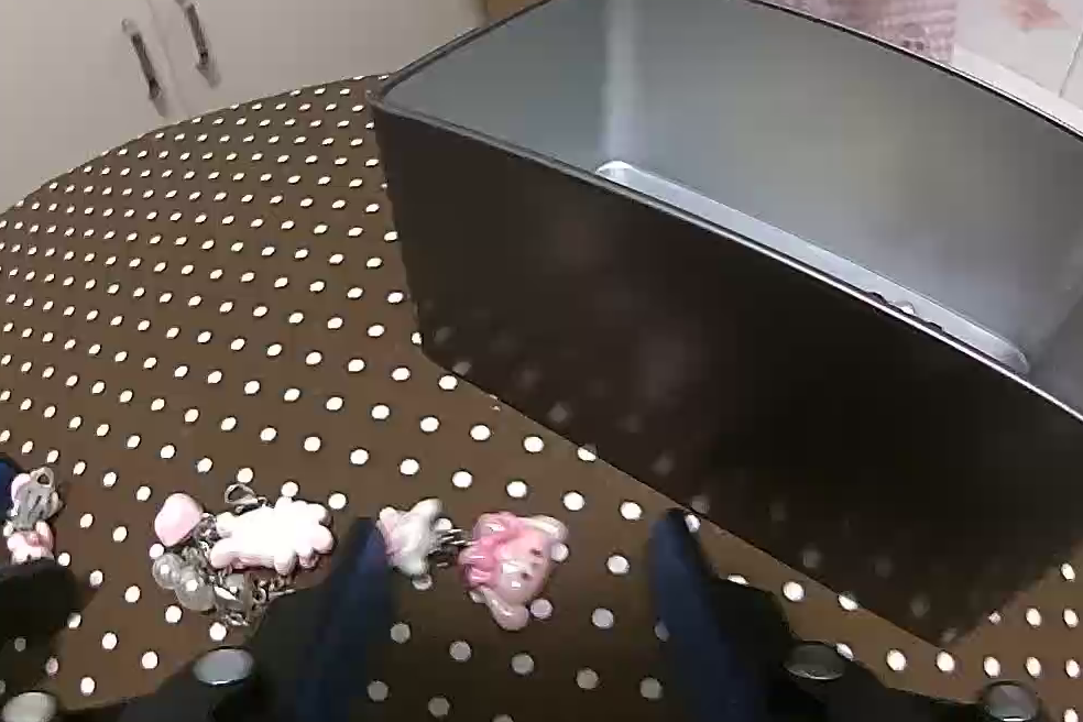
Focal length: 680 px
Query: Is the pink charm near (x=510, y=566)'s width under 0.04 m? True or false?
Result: True.
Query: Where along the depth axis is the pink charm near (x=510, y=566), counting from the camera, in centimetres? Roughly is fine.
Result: 12
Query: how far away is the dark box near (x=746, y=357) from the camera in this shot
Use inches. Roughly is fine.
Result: 4
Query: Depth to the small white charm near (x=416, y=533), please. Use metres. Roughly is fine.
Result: 0.13
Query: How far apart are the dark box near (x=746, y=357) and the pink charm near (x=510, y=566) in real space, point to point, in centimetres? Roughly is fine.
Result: 6
